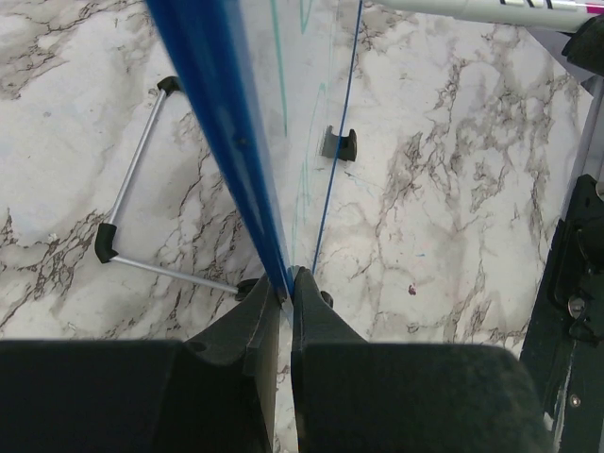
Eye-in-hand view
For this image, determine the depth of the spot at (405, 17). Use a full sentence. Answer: From the lens, the spot at (405, 17) is about 42.7 cm away.
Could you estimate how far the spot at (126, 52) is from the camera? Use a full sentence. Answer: Relative to the camera, the spot at (126, 52) sits at a depth of 28.8 cm.
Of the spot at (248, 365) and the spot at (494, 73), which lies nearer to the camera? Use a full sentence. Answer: Of the spot at (248, 365) and the spot at (494, 73), nearest the camera position is the spot at (248, 365).
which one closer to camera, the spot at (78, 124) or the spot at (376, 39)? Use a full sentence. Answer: Comparing how far the spot at (78, 124) and the spot at (376, 39) are from the camera, the nearer is the spot at (78, 124).
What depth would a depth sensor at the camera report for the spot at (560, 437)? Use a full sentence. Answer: The camera is separated from the spot at (560, 437) by 35.4 cm.
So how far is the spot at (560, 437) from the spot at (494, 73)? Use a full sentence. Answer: Measured point to point, the spot at (560, 437) and the spot at (494, 73) are 41.7 cm apart.
